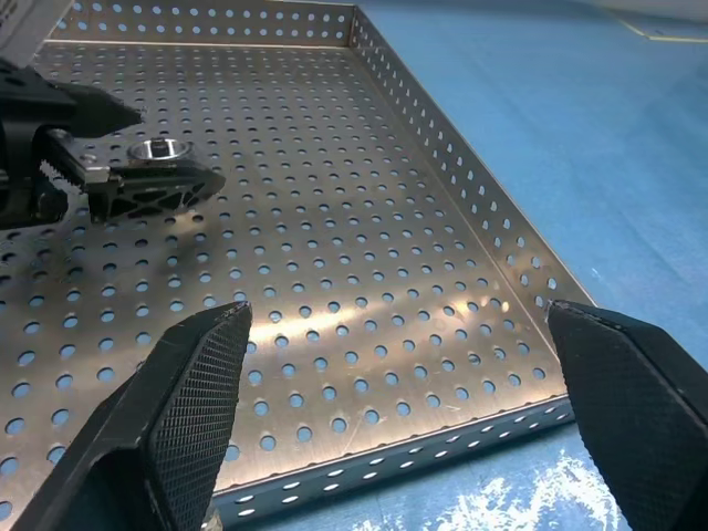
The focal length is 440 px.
**Question:** The spot at pixel (243, 320) nearer to the lens than the spot at pixel (329, 353)? Reply YES or NO.
**Answer:** YES

**Question:** depth of the spot at pixel (518, 503)
**Answer:** 7.4 in

**Question:** Tell me whether the spot at pixel (148, 282) is closer to the camera than the spot at pixel (351, 113). Reply YES or NO.
**Answer:** YES

**Question:** 5 in: is the spot at pixel (520, 306) farther than that from the camera? Reply YES or NO.
**Answer:** YES

**Question:** Looking at this photo, what's the depth of the spot at pixel (221, 237)?
**Answer:** 10.0 in

**Question:** how far between the spot at pixel (518, 503) and the spot at pixel (221, 237)
**Answer:** 7.9 in

**Question:** Next, the distance between the spot at pixel (329, 353) and the spot at pixel (520, 306).
**Answer:** 4.7 in

